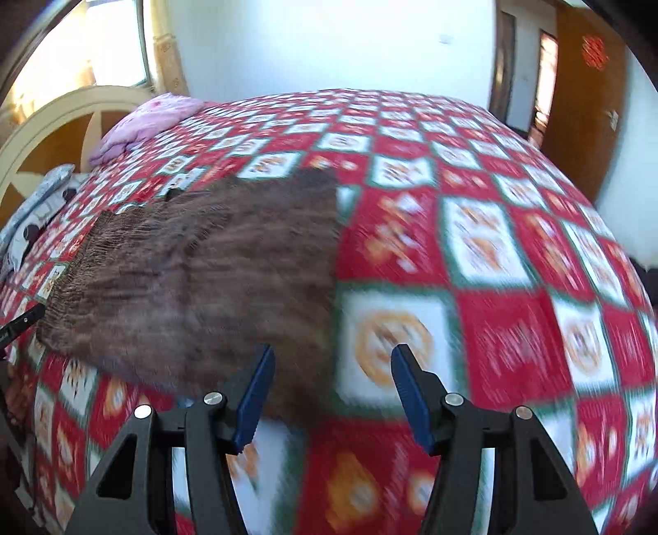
<question>How far back is the surface at <357, 217> relative to the surface at <394, 327>, as seen by the camera?</question>
<answer>by 8.2 cm</answer>
<question>Figure out whether the surface at <401, 185> or the surface at <196, 231> is nearer the camera.</question>
<answer>The surface at <196, 231> is in front.</answer>
<question>Estimate the distance from the camera to the surface at <262, 474>.</question>
<answer>10.8 cm or so.</answer>
